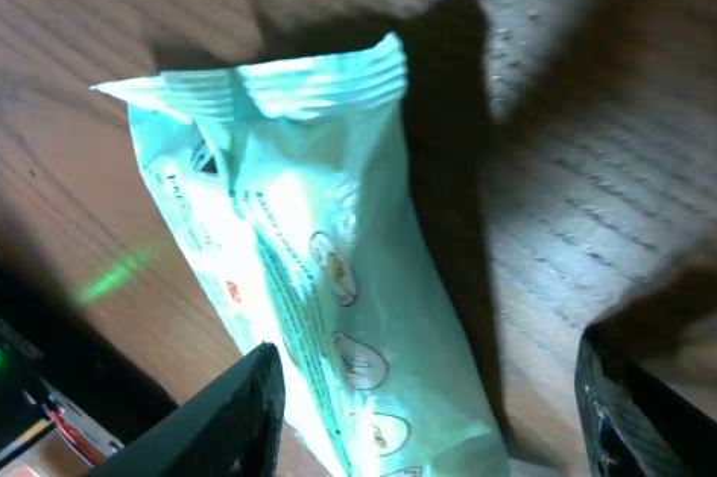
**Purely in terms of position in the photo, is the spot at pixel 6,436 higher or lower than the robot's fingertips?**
lower

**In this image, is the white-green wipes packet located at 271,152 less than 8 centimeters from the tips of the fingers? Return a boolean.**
true

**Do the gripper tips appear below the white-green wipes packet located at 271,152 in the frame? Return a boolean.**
true

